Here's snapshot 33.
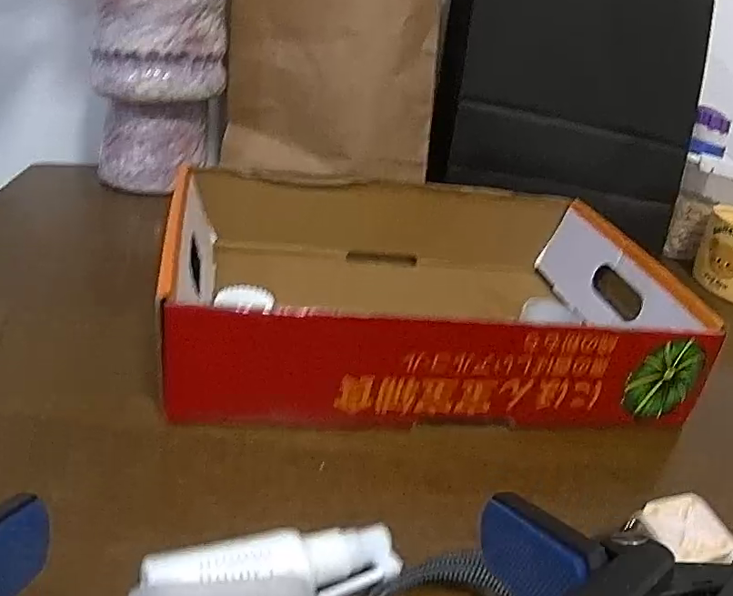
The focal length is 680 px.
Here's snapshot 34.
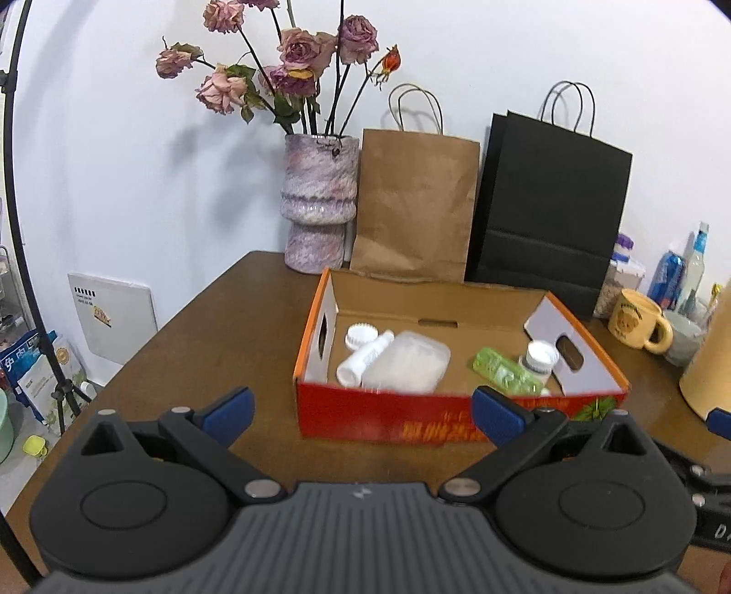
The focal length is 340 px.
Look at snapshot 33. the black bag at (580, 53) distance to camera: 24 in
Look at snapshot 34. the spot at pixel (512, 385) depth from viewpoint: 13 in
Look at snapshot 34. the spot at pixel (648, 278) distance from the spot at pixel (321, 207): 30 in
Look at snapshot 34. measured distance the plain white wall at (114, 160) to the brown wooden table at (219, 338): 26 in
